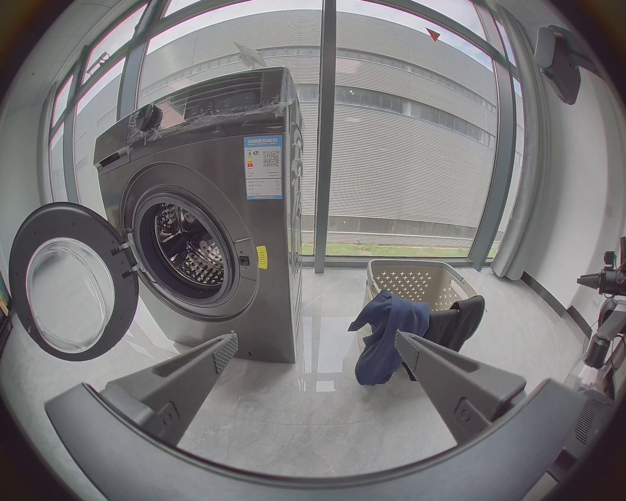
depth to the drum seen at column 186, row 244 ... 59.2 centimetres
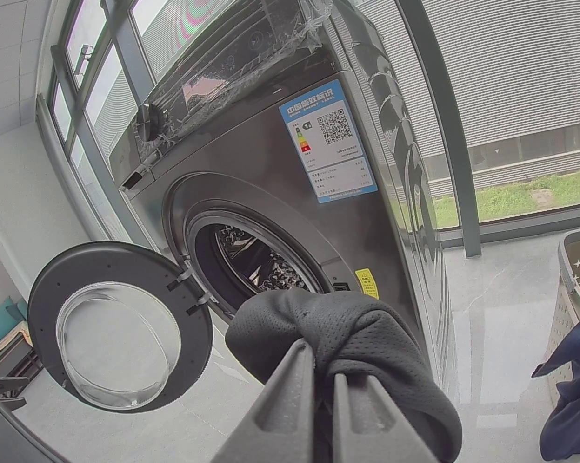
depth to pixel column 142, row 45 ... 121.0 centimetres
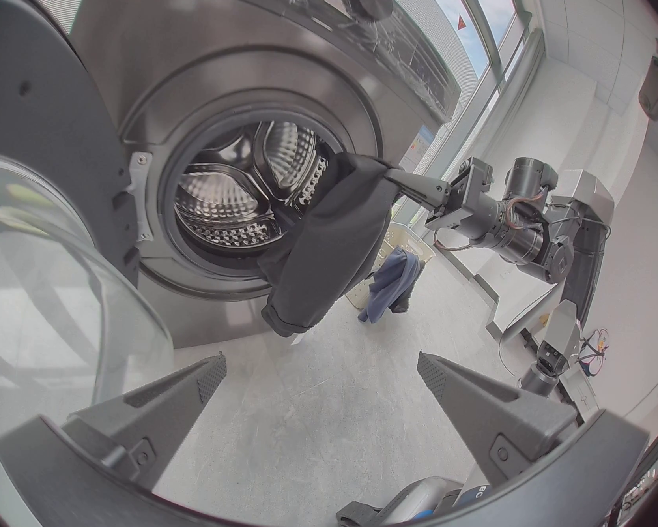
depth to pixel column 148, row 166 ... 17.1 centimetres
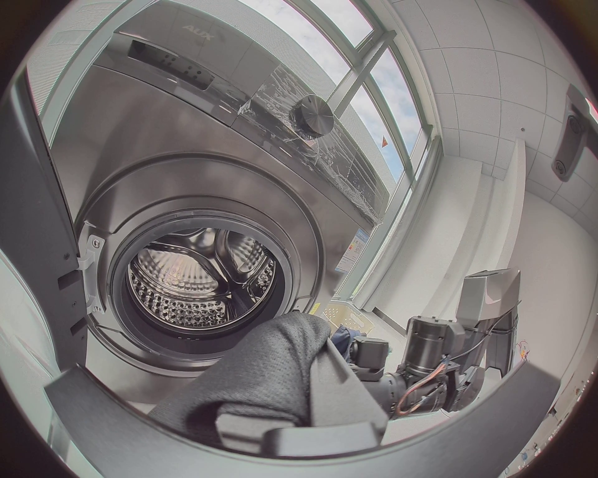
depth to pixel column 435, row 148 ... 163.3 centimetres
